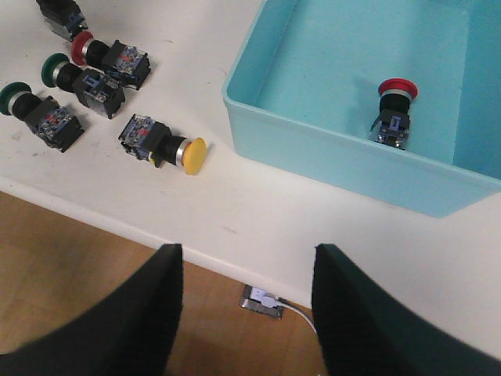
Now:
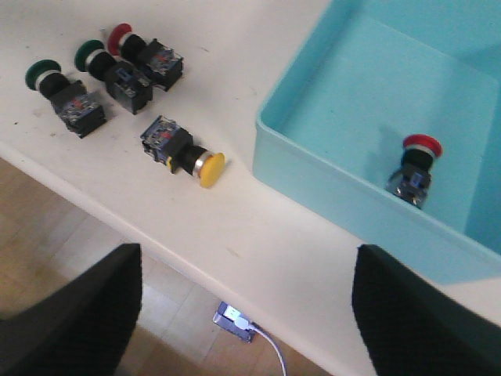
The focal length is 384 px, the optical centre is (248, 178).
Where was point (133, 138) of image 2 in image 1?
[113, 141]
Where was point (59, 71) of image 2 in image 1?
[29, 91]
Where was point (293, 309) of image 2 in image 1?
[299, 272]
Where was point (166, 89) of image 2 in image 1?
[137, 88]
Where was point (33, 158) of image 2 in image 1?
[21, 180]
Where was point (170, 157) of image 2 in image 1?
[150, 152]
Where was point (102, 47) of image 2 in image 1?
[67, 59]
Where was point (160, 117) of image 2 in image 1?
[135, 116]
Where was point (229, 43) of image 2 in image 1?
[190, 29]
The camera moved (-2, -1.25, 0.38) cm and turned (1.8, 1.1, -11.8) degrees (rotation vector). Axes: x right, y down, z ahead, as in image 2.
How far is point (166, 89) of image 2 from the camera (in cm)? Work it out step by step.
Same point in image 1: (137, 88)
Lens distortion: small
With the camera's turn undone = (137, 88) rotated by (-1.8, -1.1, 11.8) degrees = (149, 79)
Disparity in x = 149 - 166 = -17 px
Pixels from centre = 149 - 248 = -99 px
Depth = (focal length · move right - pixels from centre · move ahead) / disparity = (384 · (-2) - (-99) · 0.38) / (-17) = (-768 - (-37.62)) / (-17) = -730.38 / (-17) = 43.0 cm
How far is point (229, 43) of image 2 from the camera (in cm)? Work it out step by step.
Same point in image 1: (190, 29)
Lens distortion: small
With the camera's turn undone = (190, 29) rotated by (-1.8, -1.1, 11.8) degrees = (213, 33)
Disparity in x = 213 - 229 = -16 px
Pixels from centre = 213 - 248 = -35 px
Depth = (focal length · move right - pixels from centre · move ahead) / disparity = (384 · (-2) - (-35) · 0.38) / (-16) = (-768 - (-13.3)) / (-16) = -754.7 / (-16) = 47.2 cm
